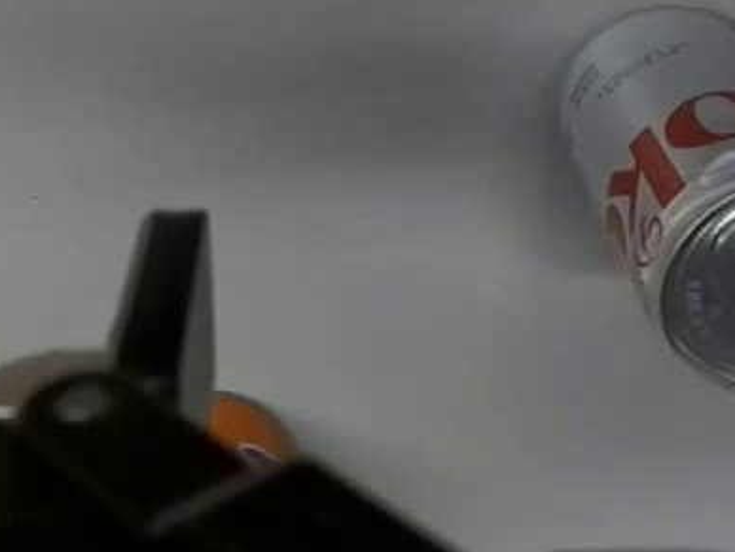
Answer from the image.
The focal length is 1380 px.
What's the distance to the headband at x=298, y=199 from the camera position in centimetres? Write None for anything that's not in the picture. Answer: None
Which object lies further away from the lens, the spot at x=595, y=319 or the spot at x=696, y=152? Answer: The spot at x=595, y=319
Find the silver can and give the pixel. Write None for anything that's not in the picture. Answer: x=709, y=164
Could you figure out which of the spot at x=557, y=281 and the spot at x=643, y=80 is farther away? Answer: The spot at x=557, y=281
